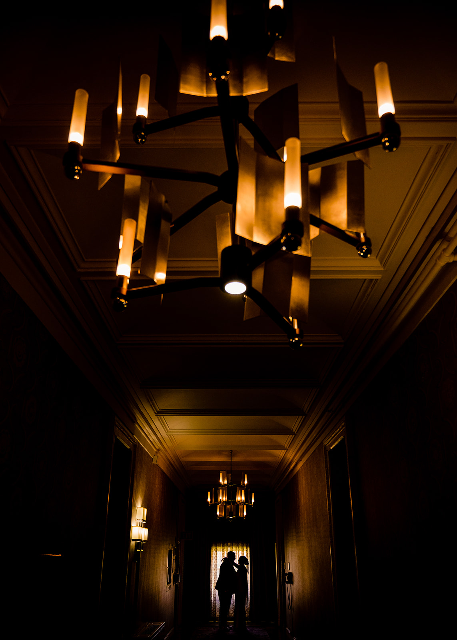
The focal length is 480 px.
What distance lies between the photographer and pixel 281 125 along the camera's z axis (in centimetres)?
152

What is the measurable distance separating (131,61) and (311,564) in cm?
872

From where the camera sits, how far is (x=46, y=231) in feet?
11.0

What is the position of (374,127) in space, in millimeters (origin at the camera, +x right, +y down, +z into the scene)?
(797, -1056, 2609)

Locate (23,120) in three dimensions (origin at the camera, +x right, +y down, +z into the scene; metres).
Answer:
(-1.10, -1.07, 2.56)

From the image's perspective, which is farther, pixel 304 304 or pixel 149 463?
pixel 149 463

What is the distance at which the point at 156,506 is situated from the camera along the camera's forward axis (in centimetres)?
958

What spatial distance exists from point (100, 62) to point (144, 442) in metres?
7.08

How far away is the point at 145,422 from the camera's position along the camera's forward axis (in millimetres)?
7902

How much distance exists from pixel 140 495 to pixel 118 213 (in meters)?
5.90

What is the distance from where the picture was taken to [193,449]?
10469mm

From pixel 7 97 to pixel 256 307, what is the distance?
68.2 inches

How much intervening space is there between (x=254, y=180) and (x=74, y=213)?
7.45 ft

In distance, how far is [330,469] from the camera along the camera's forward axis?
23.7ft

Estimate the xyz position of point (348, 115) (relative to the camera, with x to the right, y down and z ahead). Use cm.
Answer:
(37, -64, 148)

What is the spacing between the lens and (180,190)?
325 centimetres

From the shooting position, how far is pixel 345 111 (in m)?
1.46

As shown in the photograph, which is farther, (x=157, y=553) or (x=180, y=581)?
(x=180, y=581)

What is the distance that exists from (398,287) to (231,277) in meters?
2.83

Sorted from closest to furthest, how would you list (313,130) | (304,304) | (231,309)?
1. (304,304)
2. (313,130)
3. (231,309)

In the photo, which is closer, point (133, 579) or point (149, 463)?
point (133, 579)

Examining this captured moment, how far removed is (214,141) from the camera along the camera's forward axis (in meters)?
2.69

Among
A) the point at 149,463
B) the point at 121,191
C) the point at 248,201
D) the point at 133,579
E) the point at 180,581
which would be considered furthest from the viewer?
the point at 180,581
